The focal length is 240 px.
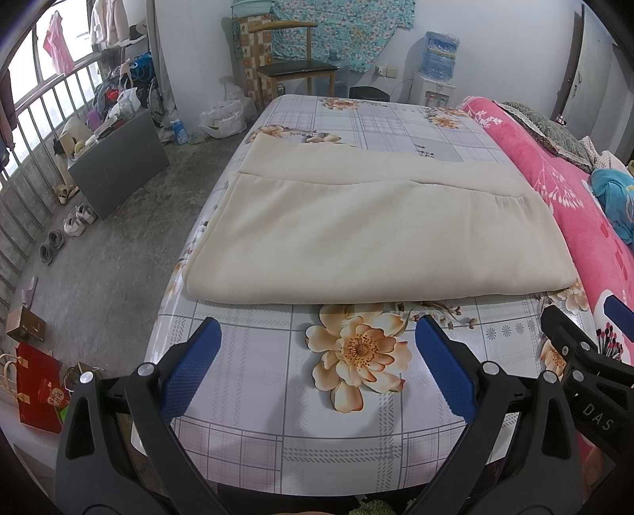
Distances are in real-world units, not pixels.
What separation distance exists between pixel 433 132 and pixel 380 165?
0.294 meters

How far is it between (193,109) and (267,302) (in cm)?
173.3

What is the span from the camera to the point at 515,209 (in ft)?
0.891

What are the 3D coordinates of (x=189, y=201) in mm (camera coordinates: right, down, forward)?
(-616, -244, 1026)

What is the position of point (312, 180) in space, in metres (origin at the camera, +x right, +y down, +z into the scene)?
(-0.007, -0.086, 0.283)

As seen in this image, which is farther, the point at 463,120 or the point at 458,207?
the point at 463,120

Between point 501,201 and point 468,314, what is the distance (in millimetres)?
185

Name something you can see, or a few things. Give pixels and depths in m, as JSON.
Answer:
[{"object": "folded cream garment", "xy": [373, 234], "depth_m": 0.231}, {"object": "floral table", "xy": [357, 416], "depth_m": 0.167}]

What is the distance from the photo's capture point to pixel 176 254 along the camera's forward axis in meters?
0.854

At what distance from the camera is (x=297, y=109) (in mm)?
513

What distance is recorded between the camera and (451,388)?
6.7 centimetres

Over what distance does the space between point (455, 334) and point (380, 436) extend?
124 mm

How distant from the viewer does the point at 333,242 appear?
23.3cm

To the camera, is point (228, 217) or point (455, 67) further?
point (455, 67)

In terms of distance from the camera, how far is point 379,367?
0.634 ft

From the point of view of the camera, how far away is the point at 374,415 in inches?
6.57

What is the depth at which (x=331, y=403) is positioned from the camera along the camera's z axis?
0.175 m

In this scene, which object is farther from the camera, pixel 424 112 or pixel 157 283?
pixel 157 283
